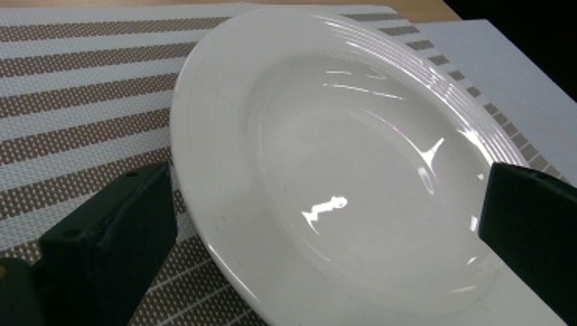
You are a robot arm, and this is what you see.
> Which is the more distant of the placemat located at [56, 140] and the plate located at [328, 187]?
It would be the plate.
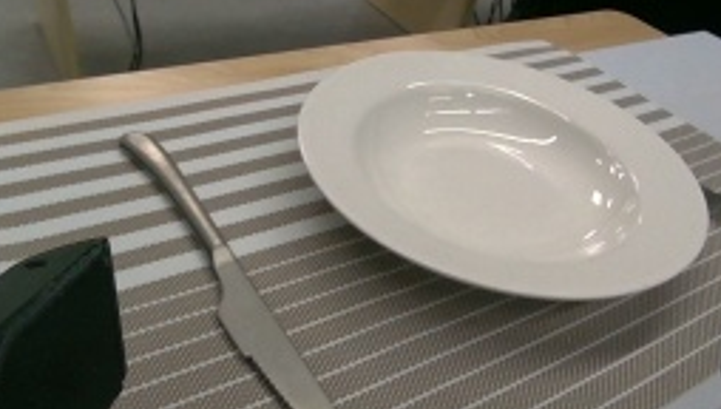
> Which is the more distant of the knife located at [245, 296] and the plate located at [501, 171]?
It would be the plate.
